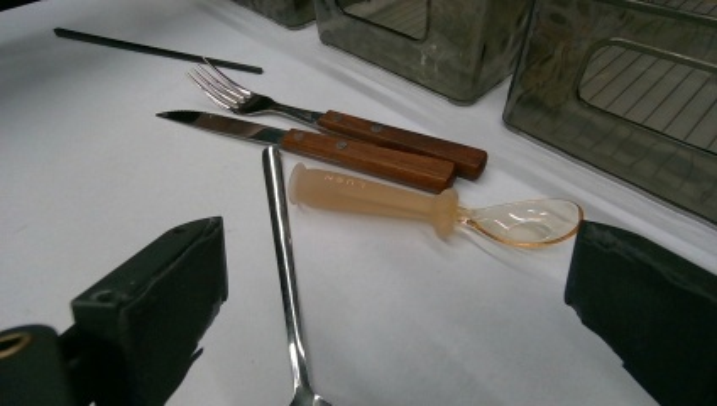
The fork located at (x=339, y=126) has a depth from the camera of 8.2 in.
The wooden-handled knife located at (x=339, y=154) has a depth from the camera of 7.6 in.
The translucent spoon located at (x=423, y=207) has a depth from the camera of 6.5 in.
